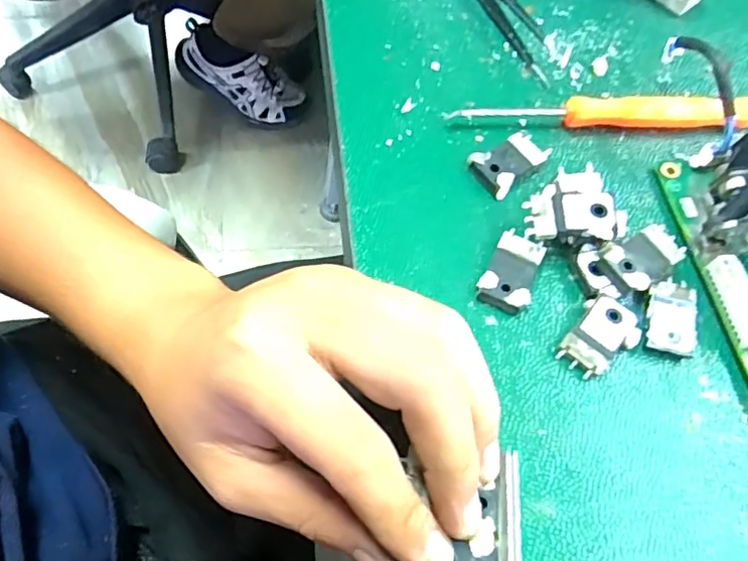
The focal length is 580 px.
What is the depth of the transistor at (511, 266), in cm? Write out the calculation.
Opposite edges: (530, 240), (497, 307)
Actual size ≈ 2.7 cm
Size in pixels = sqrt((530 - 497)^2 + (307 - 240)^2) = 75 px
Depth = focal length * actual size / size in pixels = 580 * 2.7 / 75 = 20.9 cm
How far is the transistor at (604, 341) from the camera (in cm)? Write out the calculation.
Opposite edges: (630, 308), (583, 375)
Actual size ≈ 2.9 cm
Size in pixels = sqrt((630 - 583)^2 + (375 - 308)^2) = 82 px
Depth = focal length * actual size / size in pixels = 580 * 2.9 / 82 = 20.5 cm
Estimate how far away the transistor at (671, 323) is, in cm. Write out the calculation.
Opposite edges: (670, 279), (670, 355)
Actual size ≈ 2.7 cm
Size in pixels = 355 - 279 = 76 px
Depth = focal length * actual size / size in pixels = 580 * 2.7 / 76 = 20.6 cm
